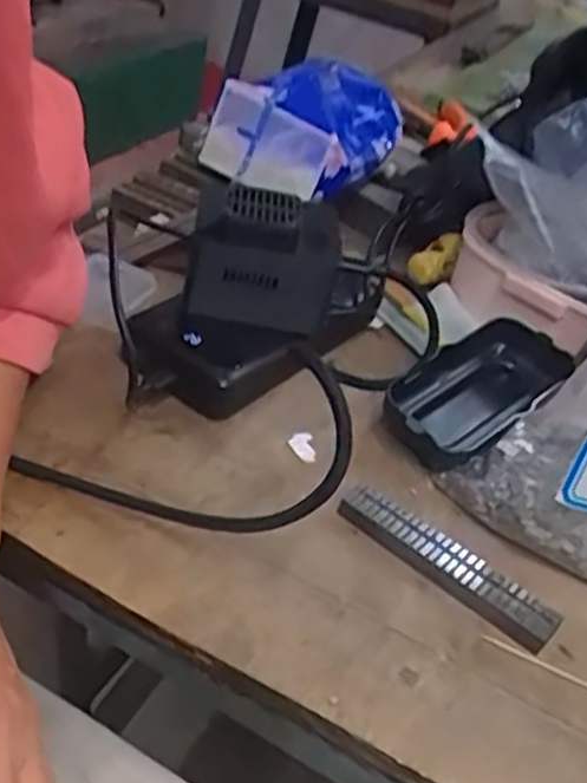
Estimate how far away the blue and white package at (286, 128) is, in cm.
56.4
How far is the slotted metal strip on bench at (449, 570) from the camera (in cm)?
35.3
